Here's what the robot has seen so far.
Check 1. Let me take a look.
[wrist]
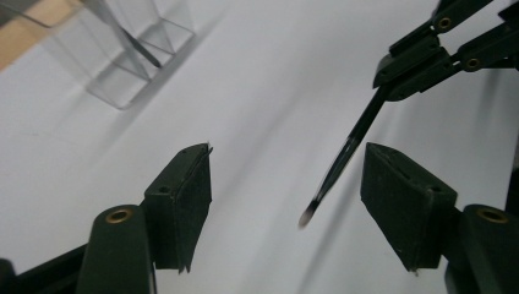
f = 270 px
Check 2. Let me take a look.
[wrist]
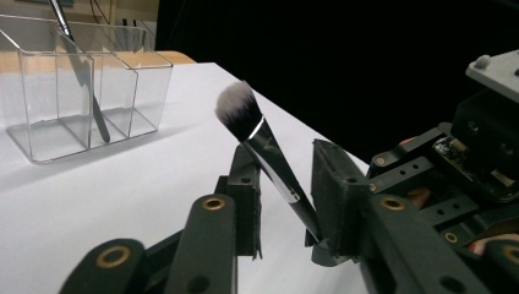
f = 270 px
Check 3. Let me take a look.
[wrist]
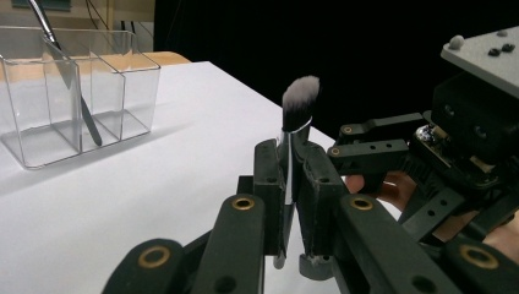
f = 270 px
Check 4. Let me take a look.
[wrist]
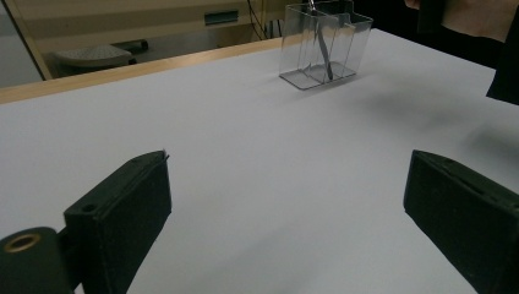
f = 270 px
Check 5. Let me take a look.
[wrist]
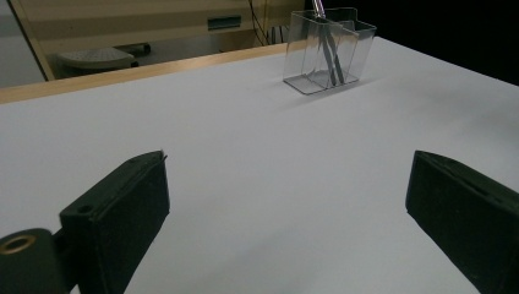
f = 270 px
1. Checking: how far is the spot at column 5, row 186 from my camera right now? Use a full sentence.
The estimated depth of the spot at column 5, row 186 from the camera is 8.8 inches.
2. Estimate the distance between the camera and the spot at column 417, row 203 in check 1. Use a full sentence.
The depth of the spot at column 417, row 203 in check 1 is 2.8 inches.
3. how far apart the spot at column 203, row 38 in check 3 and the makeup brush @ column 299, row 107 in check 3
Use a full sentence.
The spot at column 203, row 38 in check 3 and the makeup brush @ column 299, row 107 in check 3 are 49.9 inches apart.
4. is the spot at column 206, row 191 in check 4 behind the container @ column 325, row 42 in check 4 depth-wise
no
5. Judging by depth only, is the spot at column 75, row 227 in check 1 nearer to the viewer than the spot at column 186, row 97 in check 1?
yes
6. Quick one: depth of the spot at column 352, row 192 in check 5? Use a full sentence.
The camera is separated from the spot at column 352, row 192 in check 5 by 9.7 inches.
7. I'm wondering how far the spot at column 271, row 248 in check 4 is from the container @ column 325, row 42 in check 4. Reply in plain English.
Straight-line distance, the container @ column 325, row 42 in check 4 to the spot at column 271, row 248 in check 4: 10.9 inches.
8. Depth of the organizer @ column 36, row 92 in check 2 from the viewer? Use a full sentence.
From the lens, the organizer @ column 36, row 92 in check 2 is about 7.5 inches away.
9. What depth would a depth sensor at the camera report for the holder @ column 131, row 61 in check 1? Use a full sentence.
The holder @ column 131, row 61 in check 1 lies at roughly 9.7 inches from the camera.
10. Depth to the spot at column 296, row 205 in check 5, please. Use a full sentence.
In camera coordinates, the spot at column 296, row 205 in check 5 has a depth of 9.1 inches.
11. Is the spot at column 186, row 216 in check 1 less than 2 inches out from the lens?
no
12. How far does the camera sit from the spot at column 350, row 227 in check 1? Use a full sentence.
The camera is separated from the spot at column 350, row 227 in check 1 by 8.5 inches.
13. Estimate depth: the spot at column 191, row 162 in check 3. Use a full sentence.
The depth at the spot at column 191, row 162 in check 3 is 12.2 inches.
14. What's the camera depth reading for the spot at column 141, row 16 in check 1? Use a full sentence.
From the lens, the spot at column 141, row 16 in check 1 is about 9.2 inches away.
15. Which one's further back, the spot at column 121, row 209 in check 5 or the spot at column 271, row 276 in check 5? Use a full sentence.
Of the spot at column 121, row 209 in check 5 and the spot at column 271, row 276 in check 5, the more remote from the camera is the spot at column 271, row 276 in check 5.
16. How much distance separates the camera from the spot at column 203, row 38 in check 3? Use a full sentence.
In camera coordinates, the spot at column 203, row 38 in check 3 has a depth of 48.2 inches.
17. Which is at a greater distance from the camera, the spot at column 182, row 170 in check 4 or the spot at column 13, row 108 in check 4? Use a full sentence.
Between the spot at column 182, row 170 in check 4 and the spot at column 13, row 108 in check 4, the greater distance from the camera belongs to the spot at column 13, row 108 in check 4.
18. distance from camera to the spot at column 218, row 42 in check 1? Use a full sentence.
Relative to the camera, the spot at column 218, row 42 in check 1 sits at a depth of 12.0 inches.
